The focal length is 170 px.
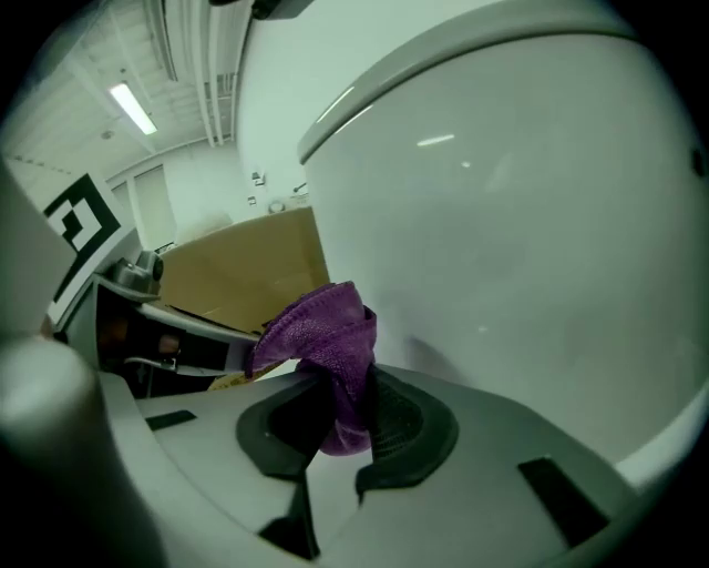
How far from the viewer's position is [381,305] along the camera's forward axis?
0.154 metres

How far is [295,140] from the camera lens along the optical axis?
1.988 ft

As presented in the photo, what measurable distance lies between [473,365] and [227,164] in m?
4.130

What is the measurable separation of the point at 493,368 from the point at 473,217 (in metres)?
0.088

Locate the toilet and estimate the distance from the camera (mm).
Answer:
(499, 221), 54 mm

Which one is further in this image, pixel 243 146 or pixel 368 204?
pixel 243 146

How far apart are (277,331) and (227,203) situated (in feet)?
12.485

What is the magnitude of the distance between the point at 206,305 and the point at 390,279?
310 millimetres

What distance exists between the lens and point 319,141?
0.125 meters

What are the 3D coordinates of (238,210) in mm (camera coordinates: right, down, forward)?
(-2250, -1381, 2792)

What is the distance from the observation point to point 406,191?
0.085 metres

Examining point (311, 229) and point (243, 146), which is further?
point (243, 146)

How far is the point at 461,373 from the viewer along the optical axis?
0.323ft

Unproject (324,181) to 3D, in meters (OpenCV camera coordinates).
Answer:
(-0.028, -0.097, 0.150)

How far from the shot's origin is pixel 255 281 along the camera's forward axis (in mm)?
286

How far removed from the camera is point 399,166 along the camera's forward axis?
0.080 meters

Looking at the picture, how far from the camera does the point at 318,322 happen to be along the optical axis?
3.66 inches

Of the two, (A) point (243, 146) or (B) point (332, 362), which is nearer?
(B) point (332, 362)
